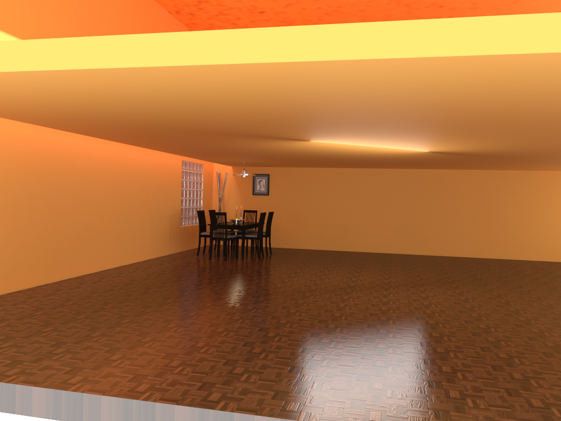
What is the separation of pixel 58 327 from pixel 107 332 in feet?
1.39

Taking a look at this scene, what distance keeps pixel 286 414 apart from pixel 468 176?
8.32m

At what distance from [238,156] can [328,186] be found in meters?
2.87

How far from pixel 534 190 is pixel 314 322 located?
7.01 metres

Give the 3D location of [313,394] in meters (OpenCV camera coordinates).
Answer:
(0.18, 1.00, 2.71)

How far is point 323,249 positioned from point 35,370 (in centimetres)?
780

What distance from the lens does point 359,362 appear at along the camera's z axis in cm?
326

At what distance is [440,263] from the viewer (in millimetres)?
8704

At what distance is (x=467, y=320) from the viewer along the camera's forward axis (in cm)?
450

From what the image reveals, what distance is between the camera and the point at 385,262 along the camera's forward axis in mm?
8648

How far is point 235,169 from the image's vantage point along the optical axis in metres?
10.8

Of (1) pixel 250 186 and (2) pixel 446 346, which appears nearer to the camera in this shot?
(2) pixel 446 346

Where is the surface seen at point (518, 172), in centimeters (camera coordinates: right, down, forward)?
(455, -72, 954)

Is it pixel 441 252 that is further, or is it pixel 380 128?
pixel 441 252

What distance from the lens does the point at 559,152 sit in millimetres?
6112

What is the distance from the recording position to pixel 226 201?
10.8 m

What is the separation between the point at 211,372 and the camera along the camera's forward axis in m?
3.00

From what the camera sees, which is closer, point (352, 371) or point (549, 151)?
point (352, 371)

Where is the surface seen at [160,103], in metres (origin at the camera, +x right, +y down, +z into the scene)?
(-0.86, -0.76, 3.55)

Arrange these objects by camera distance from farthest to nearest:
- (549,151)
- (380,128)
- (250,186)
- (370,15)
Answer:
1. (250,186)
2. (370,15)
3. (549,151)
4. (380,128)

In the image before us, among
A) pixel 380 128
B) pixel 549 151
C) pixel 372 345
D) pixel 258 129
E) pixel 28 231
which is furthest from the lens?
pixel 549 151

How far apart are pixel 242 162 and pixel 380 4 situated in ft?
12.0

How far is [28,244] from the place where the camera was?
541 cm
